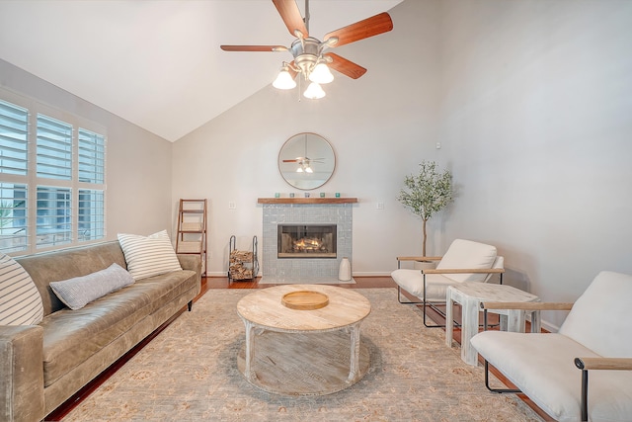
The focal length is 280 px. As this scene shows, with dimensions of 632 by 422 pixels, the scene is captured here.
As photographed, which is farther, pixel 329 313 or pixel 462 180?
pixel 462 180

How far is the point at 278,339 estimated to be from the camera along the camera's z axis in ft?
8.00

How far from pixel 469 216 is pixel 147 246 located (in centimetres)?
404

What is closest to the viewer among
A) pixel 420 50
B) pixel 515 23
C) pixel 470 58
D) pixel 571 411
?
pixel 571 411

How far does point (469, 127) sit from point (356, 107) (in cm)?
178

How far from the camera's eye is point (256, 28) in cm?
322

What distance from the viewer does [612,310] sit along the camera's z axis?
5.20 ft

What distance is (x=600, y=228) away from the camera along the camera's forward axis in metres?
2.25

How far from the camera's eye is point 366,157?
15.7ft

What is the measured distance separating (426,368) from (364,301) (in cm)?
62

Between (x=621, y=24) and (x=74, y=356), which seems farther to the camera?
(x=621, y=24)

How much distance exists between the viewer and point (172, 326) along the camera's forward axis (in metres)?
2.73

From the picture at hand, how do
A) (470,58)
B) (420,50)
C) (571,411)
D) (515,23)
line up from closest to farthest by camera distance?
1. (571,411)
2. (515,23)
3. (470,58)
4. (420,50)

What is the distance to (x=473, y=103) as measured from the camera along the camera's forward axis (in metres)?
3.83

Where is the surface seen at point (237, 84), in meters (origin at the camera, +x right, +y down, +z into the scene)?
(-1.17, -1.88, 4.18)

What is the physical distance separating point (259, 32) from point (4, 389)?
3.62 m

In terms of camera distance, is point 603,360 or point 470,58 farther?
point 470,58

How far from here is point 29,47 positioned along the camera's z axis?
2131 mm

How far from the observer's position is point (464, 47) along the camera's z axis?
4055mm

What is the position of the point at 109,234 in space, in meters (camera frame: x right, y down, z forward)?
(-2.41, 0.28, 3.27)

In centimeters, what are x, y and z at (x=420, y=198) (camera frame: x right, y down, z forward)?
(156, -19, 421)

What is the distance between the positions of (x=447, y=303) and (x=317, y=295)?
1.14 m

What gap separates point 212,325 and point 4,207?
1.87 meters
